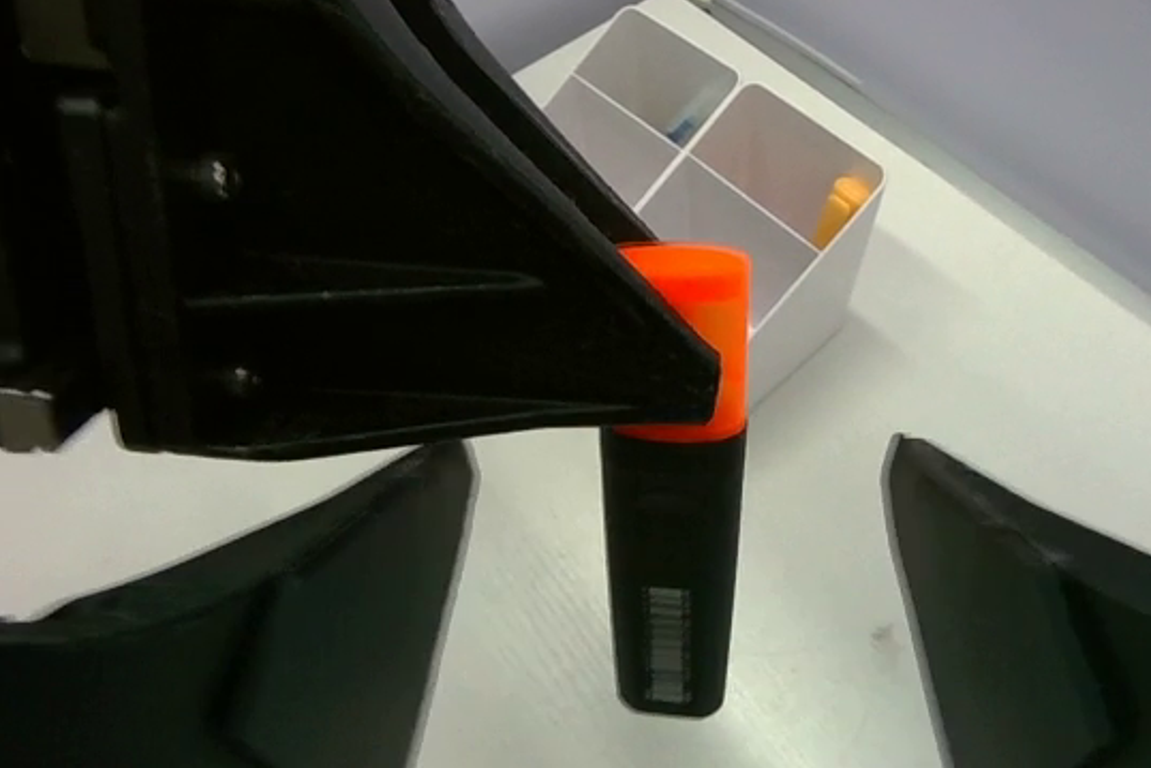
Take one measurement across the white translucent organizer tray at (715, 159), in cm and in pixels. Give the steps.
Physical size ~ 21.9 cm
Opposite edges: (622, 11), (842, 322)
Apparent size = sqrt((842 - 622)**2 + (322 - 11)**2) = 381 px
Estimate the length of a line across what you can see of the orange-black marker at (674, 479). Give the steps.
Physical size ~ 2.4 cm
Opposite edges: (604, 475), (741, 483)
Apparent size = sqrt((741 - 604)**2 + (483 - 475)**2) = 137 px
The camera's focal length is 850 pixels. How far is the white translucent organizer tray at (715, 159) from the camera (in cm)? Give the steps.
Depth = focal length * physical size / apparent size = 850 * 21.9 / 381 = 48.9 cm
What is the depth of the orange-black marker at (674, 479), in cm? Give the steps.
Depth = focal length * physical size / apparent size = 850 * 2.4 / 137 = 14.9 cm
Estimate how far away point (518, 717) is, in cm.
40.5
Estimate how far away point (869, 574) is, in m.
0.434
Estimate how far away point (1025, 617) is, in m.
0.087
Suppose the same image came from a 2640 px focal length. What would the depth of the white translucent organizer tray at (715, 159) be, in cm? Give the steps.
Depth = focal length * physical size / apparent size = 2640 * 21.9 / 381 = 151.7 cm
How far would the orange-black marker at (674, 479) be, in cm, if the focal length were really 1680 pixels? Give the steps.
Depth = focal length * physical size / apparent size = 1680 * 2.4 / 137 = 29.4 cm
